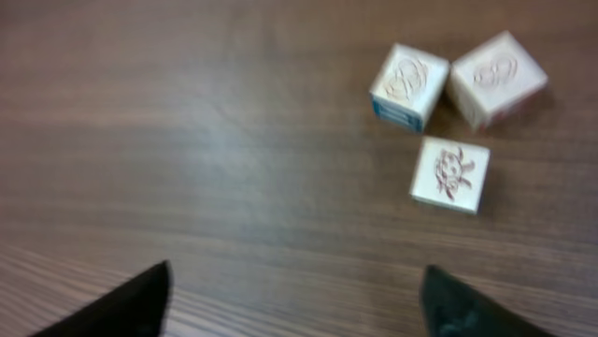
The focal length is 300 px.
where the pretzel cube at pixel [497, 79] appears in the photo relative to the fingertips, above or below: above
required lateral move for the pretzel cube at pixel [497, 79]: right
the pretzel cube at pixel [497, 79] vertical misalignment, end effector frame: up: 5.0 cm
